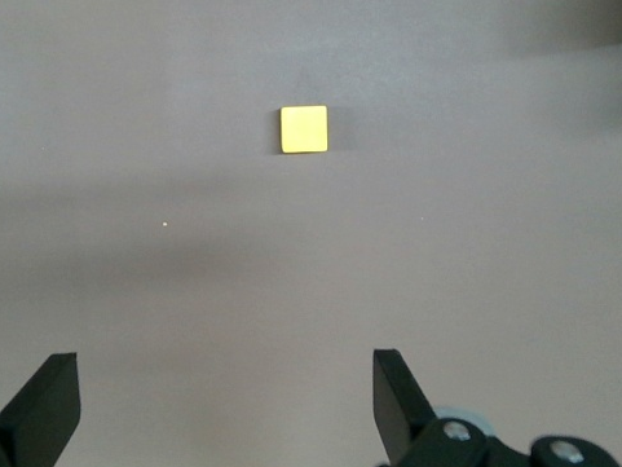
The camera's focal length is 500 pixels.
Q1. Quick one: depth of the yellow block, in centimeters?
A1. around 55.6 cm

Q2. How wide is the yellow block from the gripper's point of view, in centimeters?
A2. around 5.0 cm

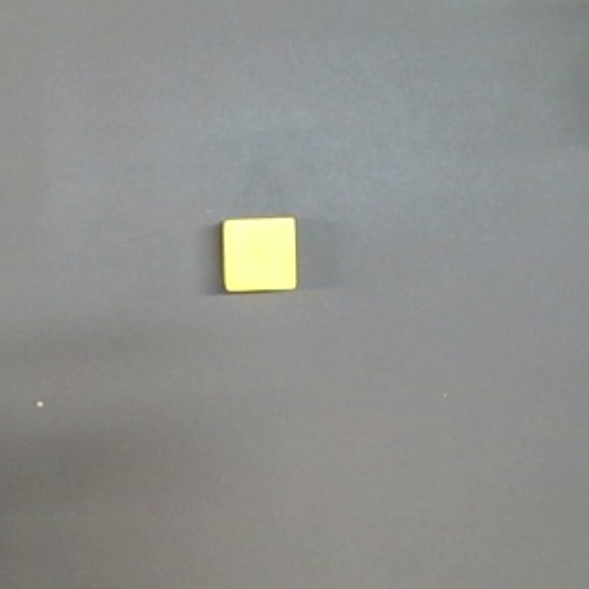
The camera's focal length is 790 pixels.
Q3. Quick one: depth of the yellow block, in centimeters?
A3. around 55.5 cm

